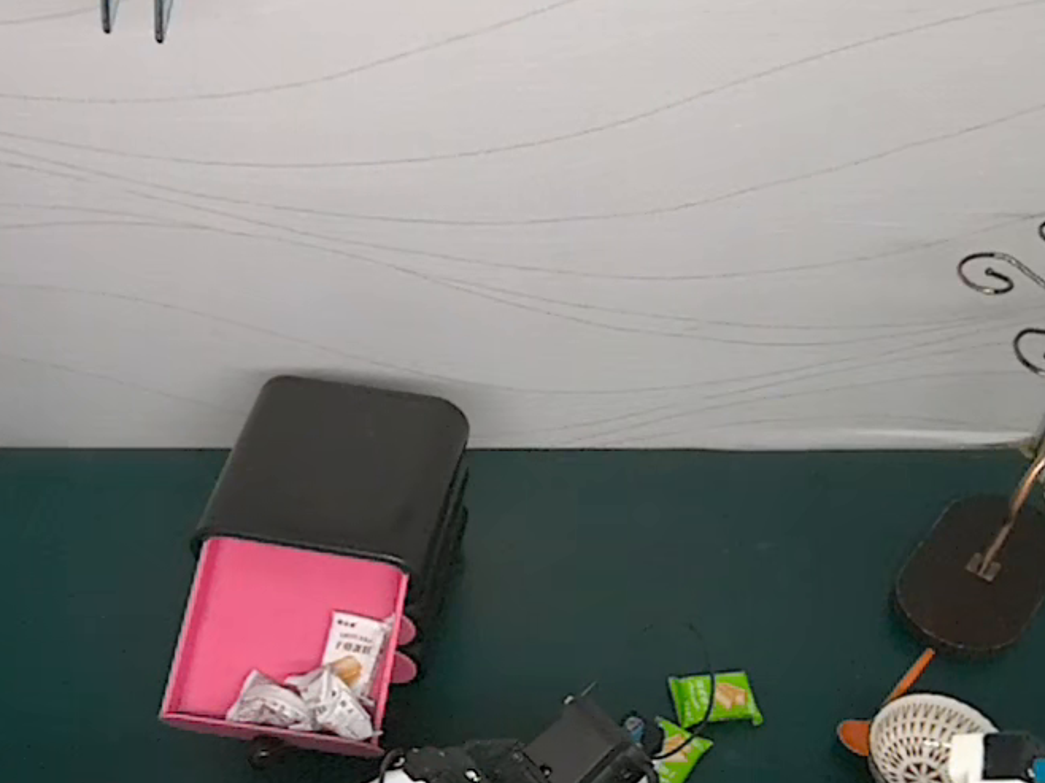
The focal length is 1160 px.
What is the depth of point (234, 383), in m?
1.196
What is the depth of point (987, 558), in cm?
111.5
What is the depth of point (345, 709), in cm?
87.9
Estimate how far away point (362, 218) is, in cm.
105.1
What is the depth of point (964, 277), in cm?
90.7
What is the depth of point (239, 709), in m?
0.905
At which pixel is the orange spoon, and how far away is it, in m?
(855, 736), 1.006 m
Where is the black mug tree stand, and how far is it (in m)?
(983, 577), 1.123 m
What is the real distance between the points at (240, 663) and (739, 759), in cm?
43.9
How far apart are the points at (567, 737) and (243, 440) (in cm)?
48.2
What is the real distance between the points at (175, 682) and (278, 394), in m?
0.293
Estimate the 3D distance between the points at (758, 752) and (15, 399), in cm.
83.0
